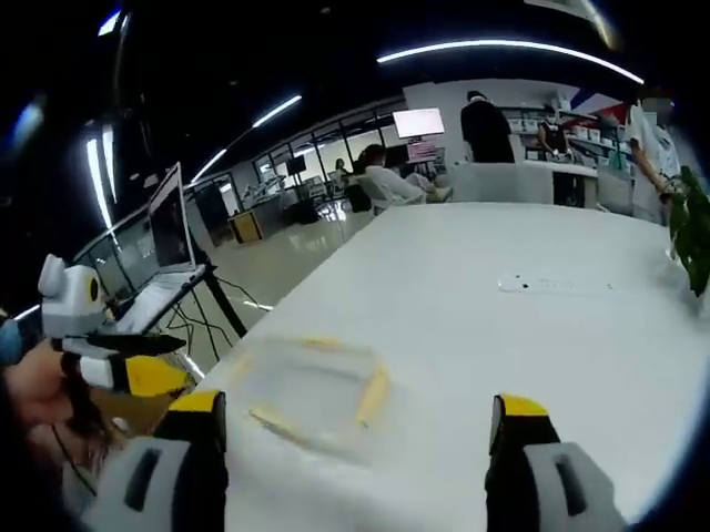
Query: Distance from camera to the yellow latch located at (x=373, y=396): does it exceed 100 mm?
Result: Yes.
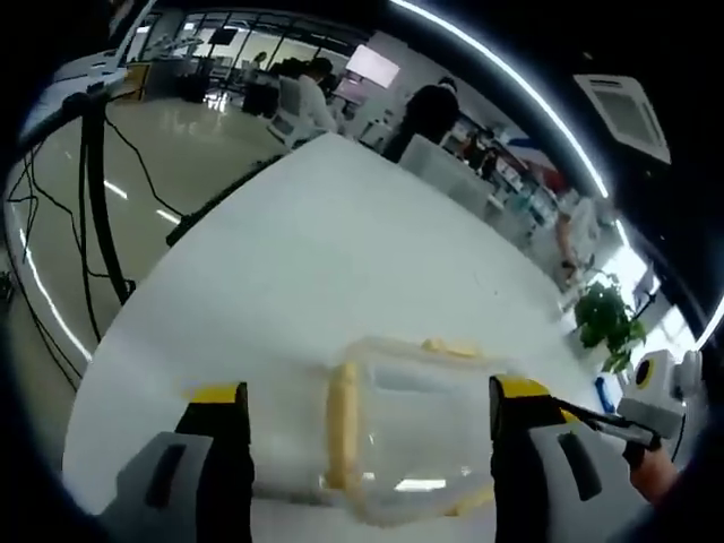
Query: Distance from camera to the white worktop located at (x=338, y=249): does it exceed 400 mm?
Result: No.
